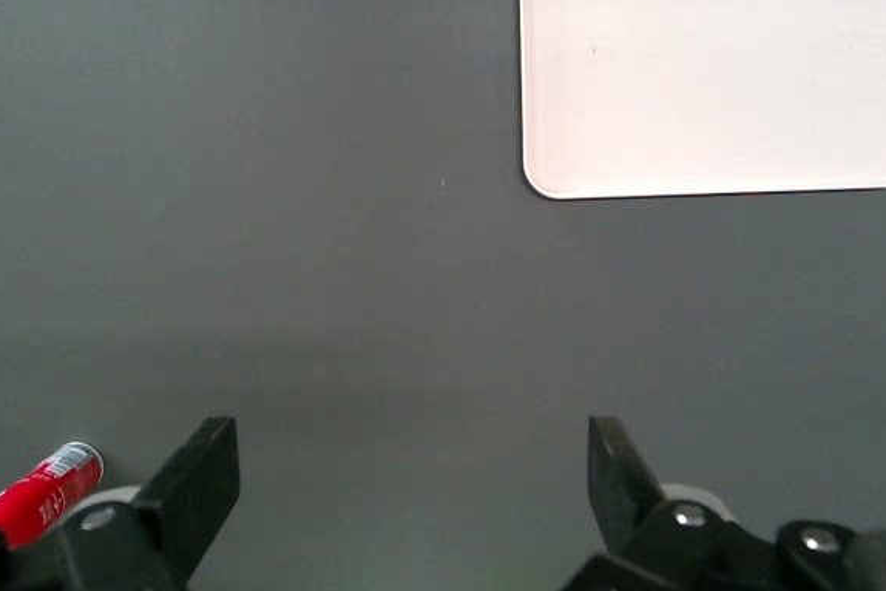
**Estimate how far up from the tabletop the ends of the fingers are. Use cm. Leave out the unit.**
41.5

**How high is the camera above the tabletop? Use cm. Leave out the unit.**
56.2

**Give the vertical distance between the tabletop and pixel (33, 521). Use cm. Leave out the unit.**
9.2

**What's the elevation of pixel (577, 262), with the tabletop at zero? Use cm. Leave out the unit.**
0.0

